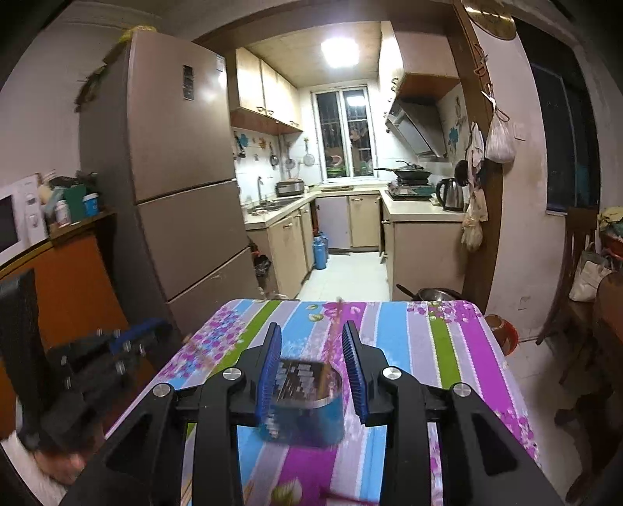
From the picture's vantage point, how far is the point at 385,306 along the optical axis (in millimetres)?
638

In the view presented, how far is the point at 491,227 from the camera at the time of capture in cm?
100.2

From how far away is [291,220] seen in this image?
2.000 metres

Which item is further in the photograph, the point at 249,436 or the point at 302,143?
the point at 302,143

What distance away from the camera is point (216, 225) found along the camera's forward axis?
0.963 metres

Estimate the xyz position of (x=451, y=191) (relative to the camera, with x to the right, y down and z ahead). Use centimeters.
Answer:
(91.4, -48.0, 130.8)

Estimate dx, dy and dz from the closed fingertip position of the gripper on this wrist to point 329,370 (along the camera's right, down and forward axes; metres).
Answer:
(0.023, 0.095, 0.149)

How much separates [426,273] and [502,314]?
0.598 meters

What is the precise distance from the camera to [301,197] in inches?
106.62

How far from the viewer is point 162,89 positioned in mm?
561

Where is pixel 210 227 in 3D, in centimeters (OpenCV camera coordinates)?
(-41.3, -15.5, 92.7)

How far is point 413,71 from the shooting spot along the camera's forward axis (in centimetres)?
96.1

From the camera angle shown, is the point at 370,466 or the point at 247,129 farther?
the point at 247,129

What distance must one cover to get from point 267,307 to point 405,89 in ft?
5.578

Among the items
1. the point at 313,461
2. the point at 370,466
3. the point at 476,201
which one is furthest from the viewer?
the point at 476,201

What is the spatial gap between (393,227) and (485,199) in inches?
23.56

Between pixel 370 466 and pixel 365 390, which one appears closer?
pixel 365 390

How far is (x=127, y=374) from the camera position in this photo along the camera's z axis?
0.376ft

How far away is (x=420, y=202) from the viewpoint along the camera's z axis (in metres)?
1.655

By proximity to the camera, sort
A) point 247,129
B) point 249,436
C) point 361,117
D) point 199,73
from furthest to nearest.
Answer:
point 361,117, point 247,129, point 199,73, point 249,436

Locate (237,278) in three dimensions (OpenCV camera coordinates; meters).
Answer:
(-0.349, 0.064, 1.112)

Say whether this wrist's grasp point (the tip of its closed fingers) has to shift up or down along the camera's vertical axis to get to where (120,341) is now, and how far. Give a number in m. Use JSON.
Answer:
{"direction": "down", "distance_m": 0.024}

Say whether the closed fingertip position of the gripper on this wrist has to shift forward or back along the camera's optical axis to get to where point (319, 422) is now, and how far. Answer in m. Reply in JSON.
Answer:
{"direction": "forward", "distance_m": 0.124}

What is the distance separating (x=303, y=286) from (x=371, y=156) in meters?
2.074

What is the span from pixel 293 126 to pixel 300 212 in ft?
3.894

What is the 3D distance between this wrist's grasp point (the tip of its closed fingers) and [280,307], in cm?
59.2
